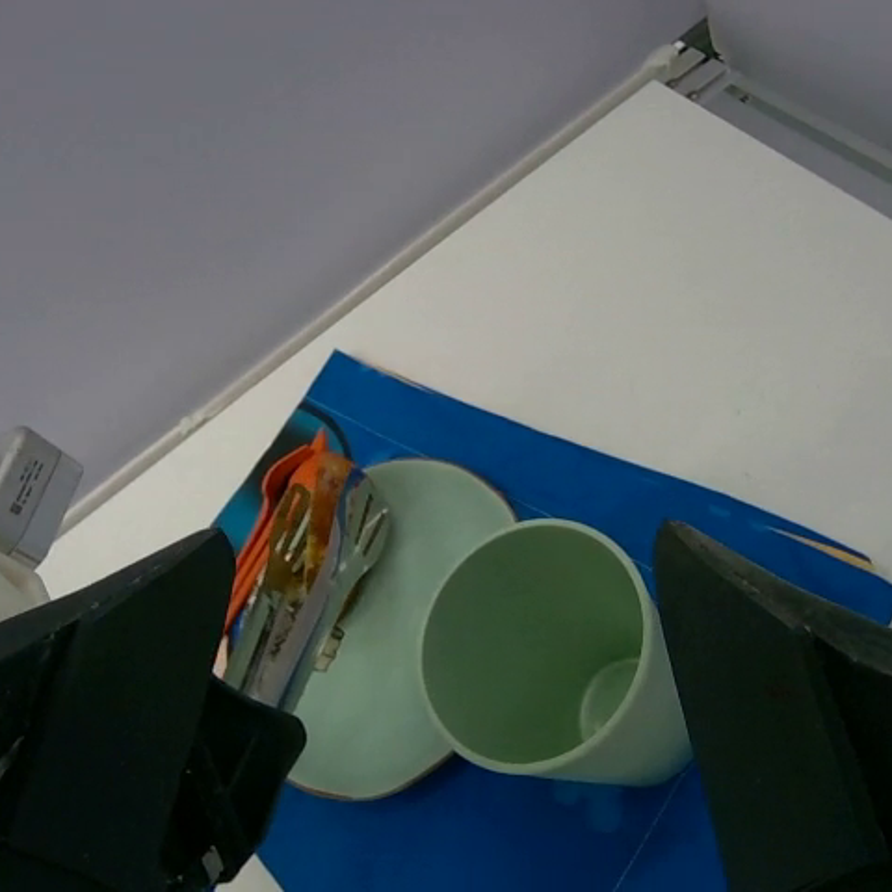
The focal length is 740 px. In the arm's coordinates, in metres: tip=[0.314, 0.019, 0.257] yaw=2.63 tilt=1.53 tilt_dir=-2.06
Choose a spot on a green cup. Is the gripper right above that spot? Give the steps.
Green cup: pixel (547, 677)
Where the gripper would land: (626, 697)
Offset right in the image ≈ -0.060 m
Offset up in the image ≈ 0.043 m
Image right, in the arm's axes = (cos(yaw), sin(yaw)) = (cos(2.63), sin(2.63)) = (-0.872, 0.490)
Image up, in the arm's axes = (-sin(yaw), cos(yaw)) = (-0.490, -0.872)
Move = offset right × image right + offset up × image up = -0.060 × (-0.872, 0.490) + 0.043 × (-0.490, -0.872) = (0.031, -0.067) m
New position = tip + move = (0.314, 0.019) + (0.031, -0.067) = (0.345, -0.048) m
Distance to move = √(0.031² + (-0.067)²) = 0.074 m
Lined up (within 0.02 m)? 0.074 ≥ 0.02, so no
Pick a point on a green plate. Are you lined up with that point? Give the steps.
Green plate: pixel (374, 742)
Where the gripper would land: (626, 697)
Offset right in the image ≈ -0.174 m
Offset up in the image ≈ 0.039 m (measured parallel to the ground, though from here the point appears below the landing spot)
Image right, in the arm's axes = (cos(yaw), sin(yaw)) = (cos(2.63), sin(2.63)) = (-0.872, 0.490)
Image up, in the arm's axes = (-sin(yaw), cos(yaw)) = (-0.490, -0.872)
Move = offset right × image right + offset up × image up = -0.174 × (-0.872, 0.490) + 0.039 × (-0.490, -0.872) = (0.133, -0.119) m
New position = tip + move = (0.314, 0.019) + (0.133, -0.119) = (0.447, -0.100) m
Distance to move = √(0.133² + (-0.119)²) = 0.178 m
Lined up (within 0.02 m)? 0.178 ≥ 0.02, so no
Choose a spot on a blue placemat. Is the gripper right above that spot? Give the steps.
Blue placemat: pixel (469, 827)
Where the gripper would land: (626, 697)
Offset right in the image ≈ -0.124 m
Offset up in the image ≈ -0.006 m
Image right, in the arm's axes = (cos(yaw), sin(yaw)) = (cos(2.63), sin(2.63)) = (-0.872, 0.490)
Image up, in the arm's axes = (-sin(yaw), cos(yaw)) = (-0.490, -0.872)
Move = offset right × image right + offset up × image up = -0.124 × (-0.872, 0.490) + (-0.006) × (-0.490, -0.872) = (0.111, -0.056) m
New position = tip + move = (0.314, 0.019) + (0.111, -0.056) = (0.425, -0.037) m
Distance to move = √(0.111² + (-0.056)²) = 0.124 m
Lined up (within 0.02 m)? 0.124 ≥ 0.02, so no
